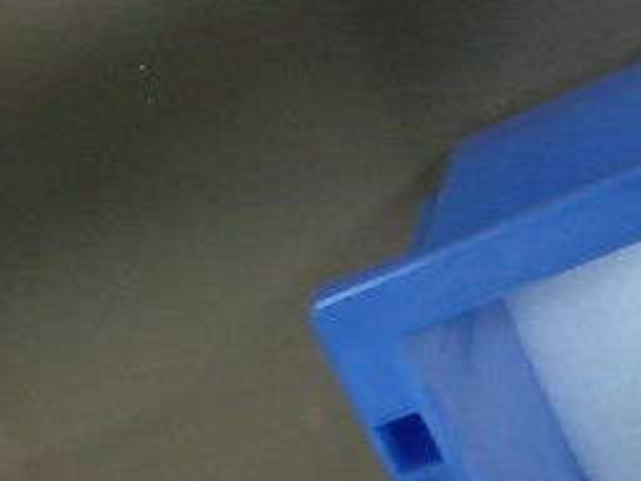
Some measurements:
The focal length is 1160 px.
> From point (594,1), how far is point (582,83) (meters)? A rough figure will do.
Close to 0.02 m.
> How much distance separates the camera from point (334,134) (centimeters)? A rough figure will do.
Roughly 33 cm.
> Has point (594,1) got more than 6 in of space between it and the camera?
yes
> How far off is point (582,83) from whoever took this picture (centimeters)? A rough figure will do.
Looks like 31 cm.
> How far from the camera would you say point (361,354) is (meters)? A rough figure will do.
0.19 m or so.
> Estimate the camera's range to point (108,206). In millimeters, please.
About 344 mm from the camera.
